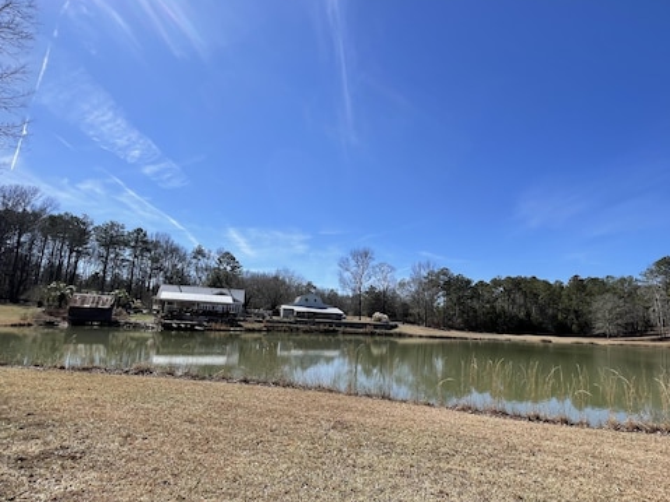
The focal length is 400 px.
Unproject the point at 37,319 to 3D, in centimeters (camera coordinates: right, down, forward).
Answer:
(-1917, 462, 2778)

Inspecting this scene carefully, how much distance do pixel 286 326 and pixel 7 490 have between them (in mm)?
35491

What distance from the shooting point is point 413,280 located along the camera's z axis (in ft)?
179

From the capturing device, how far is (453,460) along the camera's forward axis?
364 cm

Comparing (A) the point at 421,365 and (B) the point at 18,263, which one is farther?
(B) the point at 18,263

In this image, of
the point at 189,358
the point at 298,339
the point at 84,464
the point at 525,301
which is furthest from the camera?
the point at 525,301

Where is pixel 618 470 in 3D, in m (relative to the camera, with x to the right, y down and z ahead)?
(2.67, 2.07, 3.45)

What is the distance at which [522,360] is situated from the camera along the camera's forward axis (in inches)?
744

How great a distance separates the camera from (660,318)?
39.9m

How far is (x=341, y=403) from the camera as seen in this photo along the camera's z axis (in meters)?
6.66

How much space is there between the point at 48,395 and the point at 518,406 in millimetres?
7944

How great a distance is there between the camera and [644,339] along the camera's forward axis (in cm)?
3914

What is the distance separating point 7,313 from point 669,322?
2323 inches

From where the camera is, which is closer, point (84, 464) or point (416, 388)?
point (84, 464)

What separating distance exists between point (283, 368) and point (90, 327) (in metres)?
21.9

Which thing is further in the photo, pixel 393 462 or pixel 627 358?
pixel 627 358

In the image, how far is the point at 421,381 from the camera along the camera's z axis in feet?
38.0

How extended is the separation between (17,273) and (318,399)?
50380 mm

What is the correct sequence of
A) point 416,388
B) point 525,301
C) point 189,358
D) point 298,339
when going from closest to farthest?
1. point 416,388
2. point 189,358
3. point 298,339
4. point 525,301

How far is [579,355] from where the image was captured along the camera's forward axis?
870 inches

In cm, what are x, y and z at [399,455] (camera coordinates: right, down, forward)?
(63, 200, 376)

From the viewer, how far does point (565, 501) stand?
8.99 ft

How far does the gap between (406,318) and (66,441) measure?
2073 inches
